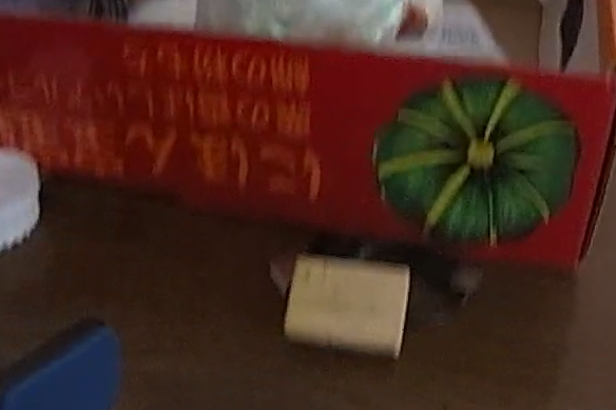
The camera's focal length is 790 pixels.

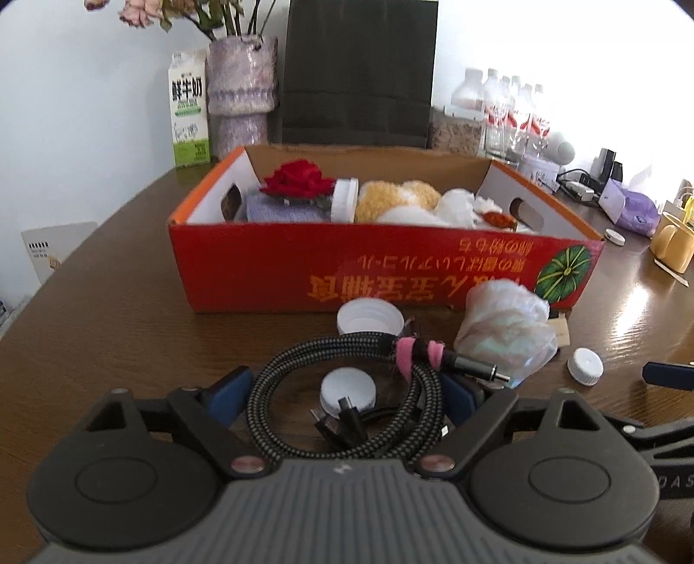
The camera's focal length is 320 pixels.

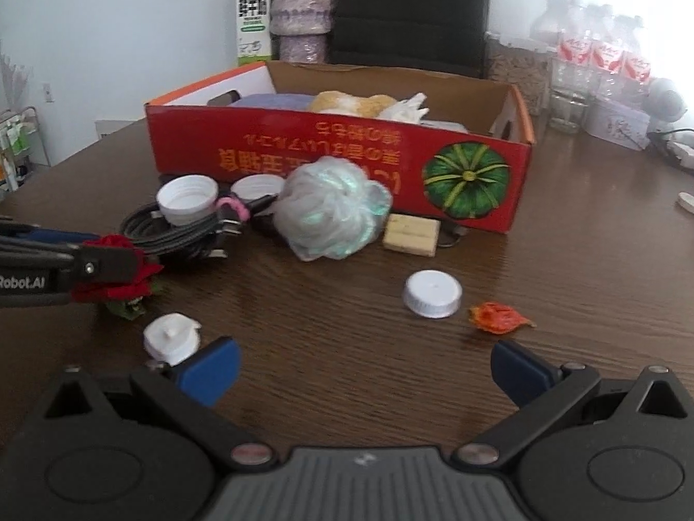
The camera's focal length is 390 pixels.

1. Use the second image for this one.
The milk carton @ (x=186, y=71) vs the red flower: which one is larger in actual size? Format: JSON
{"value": "milk carton"}
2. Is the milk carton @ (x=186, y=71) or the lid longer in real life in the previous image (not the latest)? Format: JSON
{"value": "milk carton"}
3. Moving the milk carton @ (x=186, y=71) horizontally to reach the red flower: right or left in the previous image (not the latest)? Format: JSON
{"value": "right"}
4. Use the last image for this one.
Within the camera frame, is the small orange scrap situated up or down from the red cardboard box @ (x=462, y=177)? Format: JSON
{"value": "down"}
